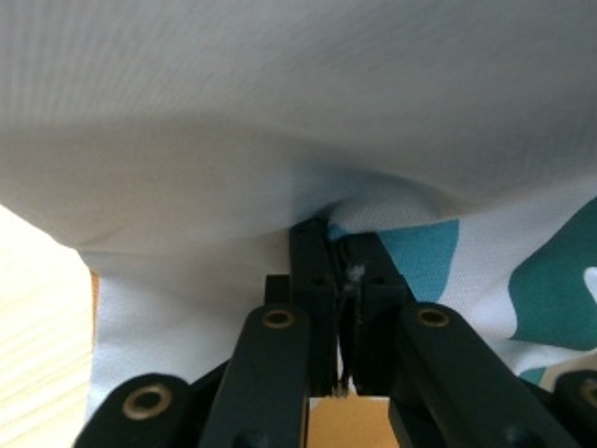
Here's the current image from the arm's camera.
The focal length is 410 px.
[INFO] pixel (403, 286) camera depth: 7.9 cm
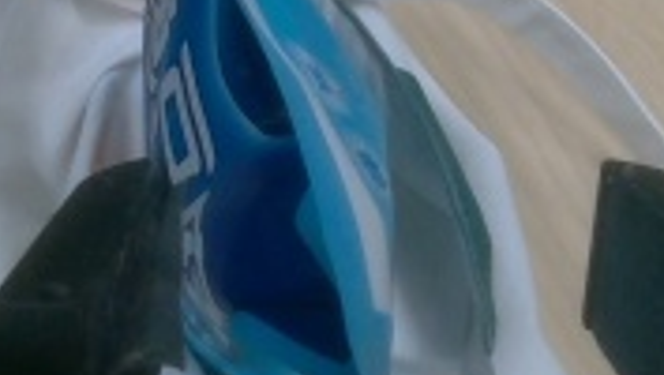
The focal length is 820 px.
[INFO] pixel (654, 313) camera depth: 8.7 cm
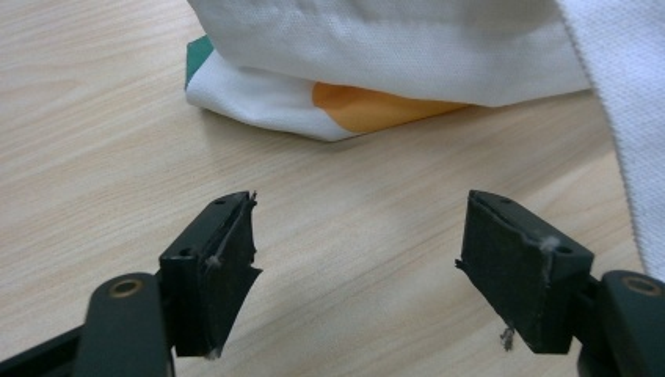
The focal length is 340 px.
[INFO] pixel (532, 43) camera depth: 12.4 cm
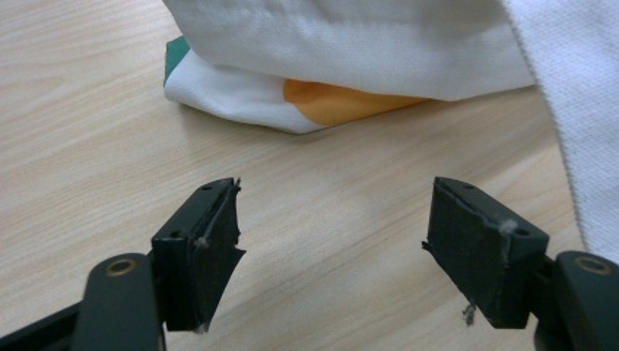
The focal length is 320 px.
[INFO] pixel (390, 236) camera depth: 13.5 cm
